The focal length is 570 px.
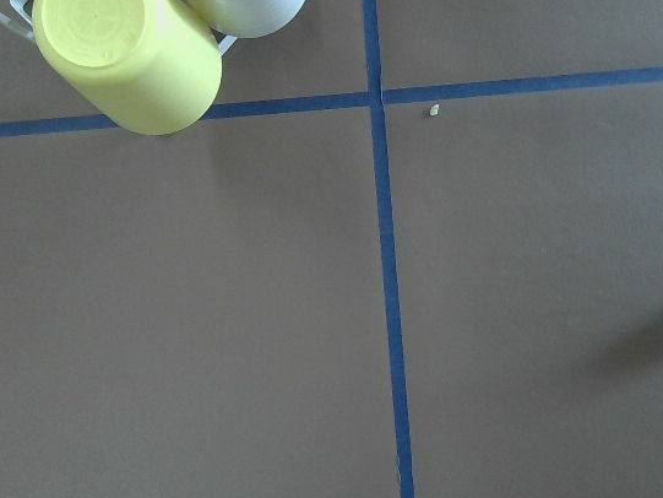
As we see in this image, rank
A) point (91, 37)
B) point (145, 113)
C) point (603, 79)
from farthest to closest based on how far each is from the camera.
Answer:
1. point (603, 79)
2. point (145, 113)
3. point (91, 37)

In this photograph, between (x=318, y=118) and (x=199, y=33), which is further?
(x=318, y=118)

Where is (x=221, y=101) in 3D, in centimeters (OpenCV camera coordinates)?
(-7.6, -10.1, 39.0)

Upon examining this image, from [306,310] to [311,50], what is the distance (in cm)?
17.8

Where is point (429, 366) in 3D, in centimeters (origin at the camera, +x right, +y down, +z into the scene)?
(6.7, 8.1, 39.3)

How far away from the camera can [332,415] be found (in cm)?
39.6

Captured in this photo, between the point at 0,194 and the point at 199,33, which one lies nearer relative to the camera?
the point at 199,33

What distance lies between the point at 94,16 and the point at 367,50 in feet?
0.655

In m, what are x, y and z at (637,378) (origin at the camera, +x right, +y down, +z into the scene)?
(0.210, 0.089, 0.391)

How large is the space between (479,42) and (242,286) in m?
0.233

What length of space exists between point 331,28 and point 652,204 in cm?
24.9

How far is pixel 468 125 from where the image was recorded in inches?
15.24

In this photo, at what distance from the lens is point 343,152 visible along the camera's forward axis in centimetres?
39.0

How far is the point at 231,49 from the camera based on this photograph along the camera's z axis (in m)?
0.389

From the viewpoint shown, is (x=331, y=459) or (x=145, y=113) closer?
(x=145, y=113)

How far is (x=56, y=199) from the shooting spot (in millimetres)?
395

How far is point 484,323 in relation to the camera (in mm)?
392

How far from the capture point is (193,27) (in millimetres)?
270

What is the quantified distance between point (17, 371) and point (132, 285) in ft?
0.334

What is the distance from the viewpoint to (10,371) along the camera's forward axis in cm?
40.0

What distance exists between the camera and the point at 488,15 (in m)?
0.384

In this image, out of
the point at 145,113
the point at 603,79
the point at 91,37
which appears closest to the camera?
the point at 91,37

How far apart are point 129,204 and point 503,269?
261mm
